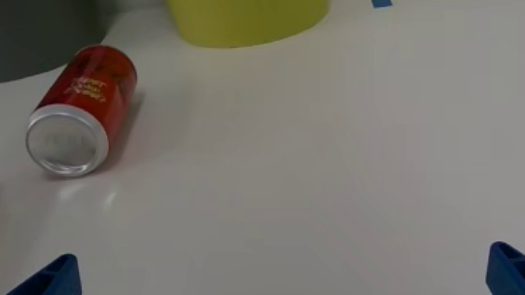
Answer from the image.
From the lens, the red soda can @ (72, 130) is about 0.337 m away.
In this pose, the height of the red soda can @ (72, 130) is 0.054 m.
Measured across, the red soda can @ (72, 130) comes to 0.050 m.
